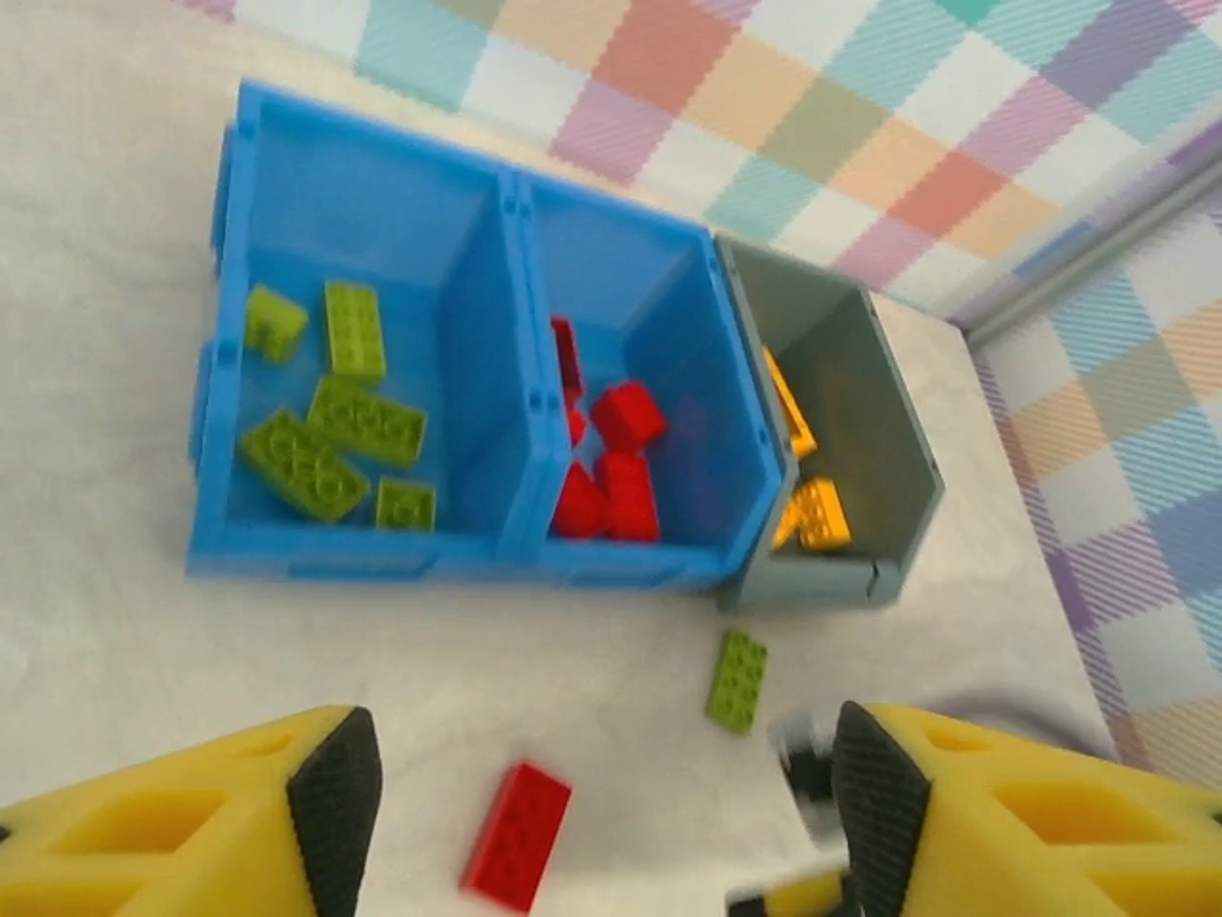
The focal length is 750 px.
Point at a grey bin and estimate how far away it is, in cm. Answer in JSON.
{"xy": [812, 316], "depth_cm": 61.6}
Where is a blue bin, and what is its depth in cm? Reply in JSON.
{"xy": [329, 195], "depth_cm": 43.8}
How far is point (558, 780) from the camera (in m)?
0.387
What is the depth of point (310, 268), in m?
0.475
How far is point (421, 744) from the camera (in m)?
0.383
